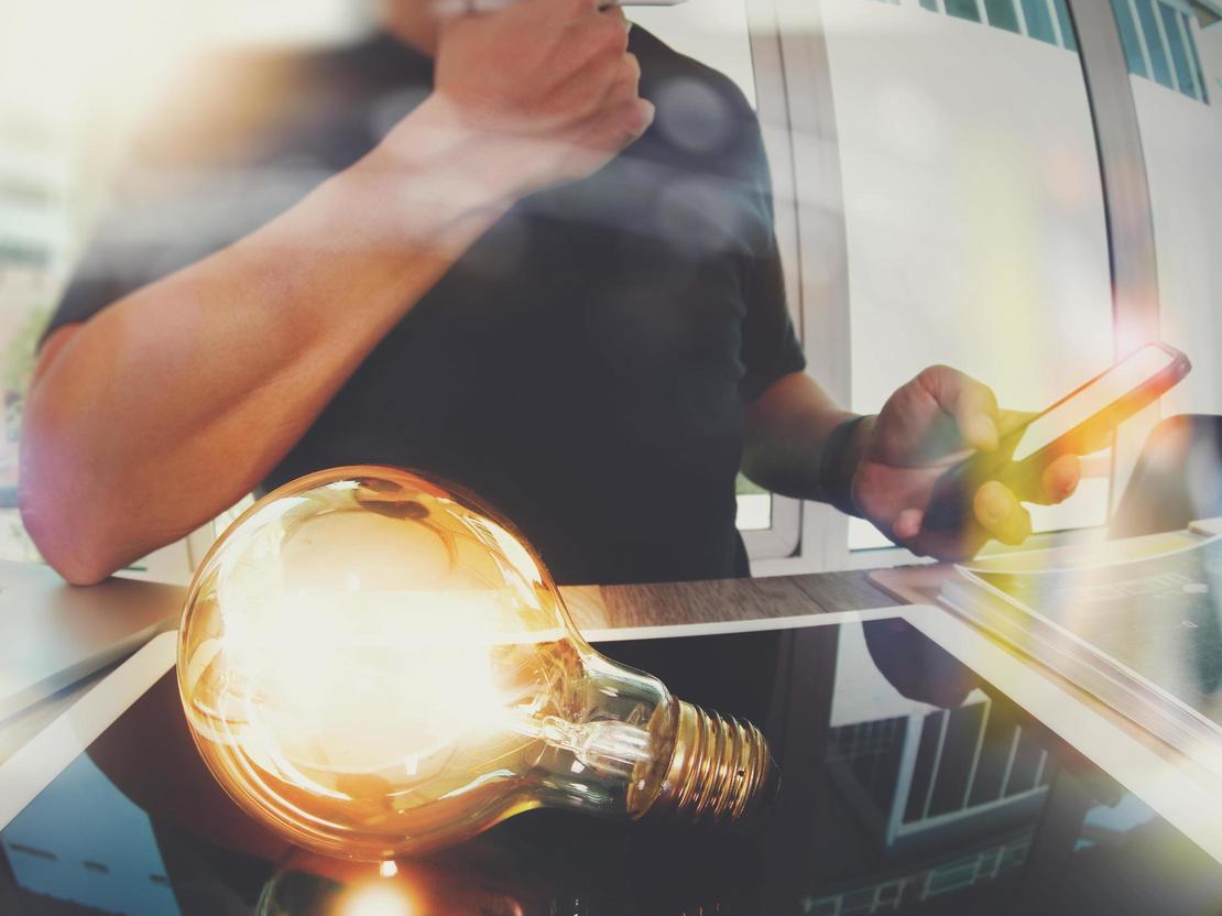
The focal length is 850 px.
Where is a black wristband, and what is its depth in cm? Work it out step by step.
Location: (840, 468)
Opposite edges: (838, 509), (844, 421)
Span in the image = sqrt((844 - 838)^2 + (509 - 421)^2) = 88 px
Actual span ≈ 4.9 cm
Depth = focal length * actual span / span in the image = 850 * 4.9 / 88 = 47.3 cm
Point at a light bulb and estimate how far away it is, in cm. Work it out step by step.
Location: (423, 679)
Opposite edges: (189, 602), (762, 792)
Span in the image = sqrt((762 - 189)^2 + (792 - 602)^2) = 604 px
Actual span ≈ 14.4 cm
Depth = focal length * actual span / span in the image = 850 * 14.4 / 604 = 20.3 cm
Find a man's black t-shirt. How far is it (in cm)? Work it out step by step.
Location: (526, 313)
Opposite edges: (144, 144), (746, 403)
Span in the image = sqrt((746 - 144)^2 + (403 - 144)^2) = 655 px
Actual span ≈ 37.7 cm
Depth = focal length * actual span / span in the image = 850 * 37.7 / 655 = 48.9 cm
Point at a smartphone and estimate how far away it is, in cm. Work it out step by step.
Location: (1058, 432)
Opposite edges: (923, 523), (1185, 355)
Span in the image = sqrt((1185 - 923)^2 + (523 - 355)^2) = 311 px
Actual span ≈ 13.0 cm
Depth = focal length * actual span / span in the image = 850 * 13.0 / 311 = 35.5 cm
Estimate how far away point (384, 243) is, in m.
0.364
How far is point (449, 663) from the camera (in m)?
0.205
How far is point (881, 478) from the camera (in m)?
0.431
